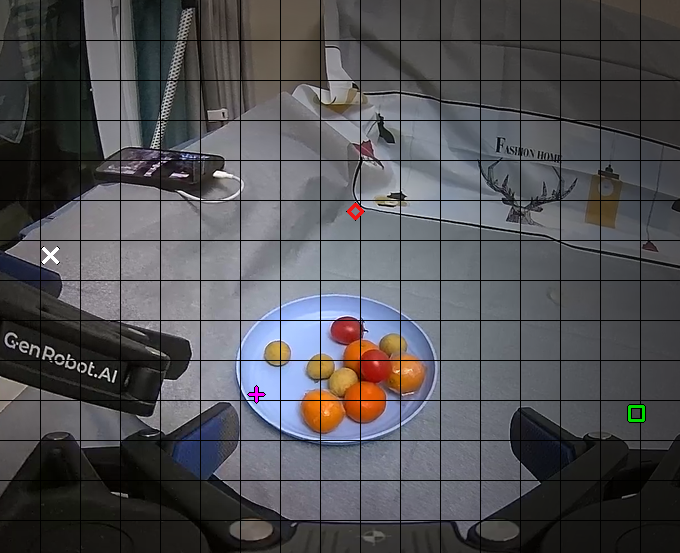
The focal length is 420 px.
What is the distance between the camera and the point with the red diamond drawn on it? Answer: 27.8 inches
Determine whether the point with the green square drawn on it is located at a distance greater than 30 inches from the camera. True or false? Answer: false
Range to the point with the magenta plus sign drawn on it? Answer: 15.1 inches
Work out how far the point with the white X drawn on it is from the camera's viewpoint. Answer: 12.9 inches
